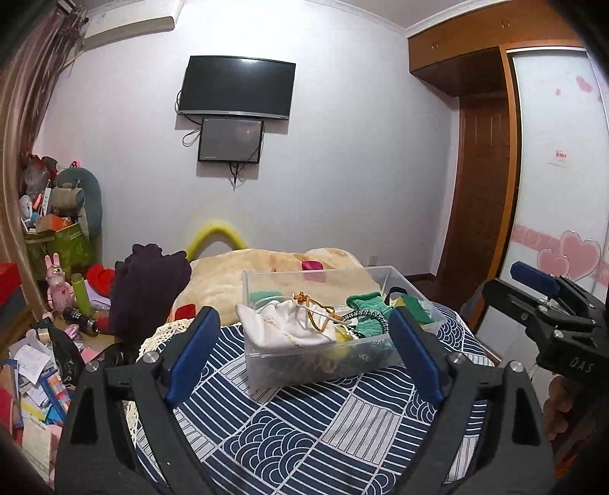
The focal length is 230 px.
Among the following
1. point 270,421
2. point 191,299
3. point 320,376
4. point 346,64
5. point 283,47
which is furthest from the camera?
point 346,64

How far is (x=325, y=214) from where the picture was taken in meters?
1.726

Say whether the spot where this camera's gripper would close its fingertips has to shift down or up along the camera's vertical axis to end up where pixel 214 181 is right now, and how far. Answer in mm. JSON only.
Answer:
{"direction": "up", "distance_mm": 457}

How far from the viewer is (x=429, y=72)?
1420 mm

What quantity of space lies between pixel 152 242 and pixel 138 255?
0.841 meters

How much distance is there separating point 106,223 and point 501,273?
8.522ft

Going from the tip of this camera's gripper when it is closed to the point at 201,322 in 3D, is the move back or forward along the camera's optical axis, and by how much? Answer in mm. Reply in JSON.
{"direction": "back", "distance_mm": 36}

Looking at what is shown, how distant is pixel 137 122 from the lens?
42.95 inches

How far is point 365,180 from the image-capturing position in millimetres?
1730

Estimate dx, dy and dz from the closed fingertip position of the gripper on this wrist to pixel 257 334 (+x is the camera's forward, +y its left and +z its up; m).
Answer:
(0.076, 0.044, -0.048)

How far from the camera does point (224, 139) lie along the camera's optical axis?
1.280 metres

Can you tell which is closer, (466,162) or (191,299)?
(191,299)

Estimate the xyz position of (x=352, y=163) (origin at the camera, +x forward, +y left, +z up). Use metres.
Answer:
(1.654, -0.357, 0.623)

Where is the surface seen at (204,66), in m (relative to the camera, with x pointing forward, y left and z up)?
(1.068, 0.645, 1.152)

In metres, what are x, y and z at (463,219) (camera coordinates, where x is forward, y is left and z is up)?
(1.868, -1.527, 0.257)

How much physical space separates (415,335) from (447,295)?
245.6 centimetres

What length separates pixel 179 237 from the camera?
144.1cm

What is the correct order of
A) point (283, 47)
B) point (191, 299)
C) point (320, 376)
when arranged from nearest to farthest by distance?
point (320, 376)
point (191, 299)
point (283, 47)

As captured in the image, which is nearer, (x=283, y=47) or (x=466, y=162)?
(x=283, y=47)

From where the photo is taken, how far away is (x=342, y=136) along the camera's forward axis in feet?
5.137

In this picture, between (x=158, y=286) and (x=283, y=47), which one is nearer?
(x=158, y=286)

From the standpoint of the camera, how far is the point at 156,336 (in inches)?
10.92

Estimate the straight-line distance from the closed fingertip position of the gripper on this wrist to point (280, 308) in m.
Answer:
0.120

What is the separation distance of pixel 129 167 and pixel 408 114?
7.286 feet

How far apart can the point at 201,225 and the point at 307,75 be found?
1294 millimetres

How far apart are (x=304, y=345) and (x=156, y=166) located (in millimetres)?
1543

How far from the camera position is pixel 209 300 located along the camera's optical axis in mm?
595
